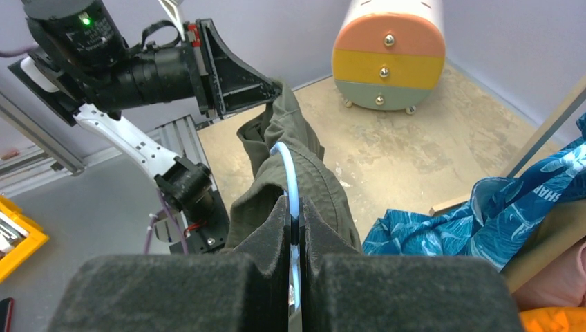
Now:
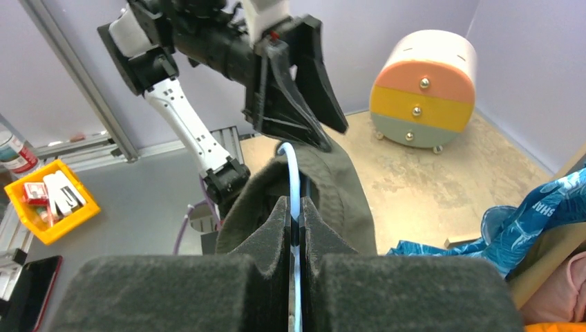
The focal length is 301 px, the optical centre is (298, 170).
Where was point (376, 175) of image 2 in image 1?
[350, 147]
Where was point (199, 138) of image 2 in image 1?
[138, 146]
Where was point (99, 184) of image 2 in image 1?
[42, 206]
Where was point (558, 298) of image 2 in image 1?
[565, 284]
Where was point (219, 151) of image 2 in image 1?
[164, 154]
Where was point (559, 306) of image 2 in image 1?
[566, 292]
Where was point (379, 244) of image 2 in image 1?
[362, 224]
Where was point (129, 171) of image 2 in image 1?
[76, 185]
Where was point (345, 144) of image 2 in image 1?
[312, 117]
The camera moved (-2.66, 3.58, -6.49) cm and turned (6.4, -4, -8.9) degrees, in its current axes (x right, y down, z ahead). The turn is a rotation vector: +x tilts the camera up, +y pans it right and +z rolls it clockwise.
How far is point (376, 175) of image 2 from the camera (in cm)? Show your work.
Match in image 1: (350, 147)
Lens distortion: small
Without the rotation = (350, 147) rotated by (-6.4, 4, 8.9) degrees = (372, 191)
Disparity in y = 191 - 175 = 16 px
Pixels from centre = 191 - 170 = 21 px
Depth = (focal length × move down - pixels from centre × move ahead) / disparity = (301 × 3.58 - 21 × (-6.49)) / 16 = (1077.58 - (-136.29)) / 16 = 1213.87 / 16 = 75.9 cm
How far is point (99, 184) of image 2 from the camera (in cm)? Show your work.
Match in image 1: (42, 206)
Lens distortion: small
Without the rotation = (42, 206) rotated by (-6.4, 4, 8.9) degrees = (69, 200)
Disparity in x = 69 - 99 = -30 px
Pixels from centre = 69 - 298 = -229 px
Depth = (focal length × move right - pixels from centre × move ahead) / disparity = (301 × (-2.66) - (-229) × (-6.49)) / (-30) = (-800.66 - 1486.21) / (-30) = -2286.87 / (-30) = 76.2 cm
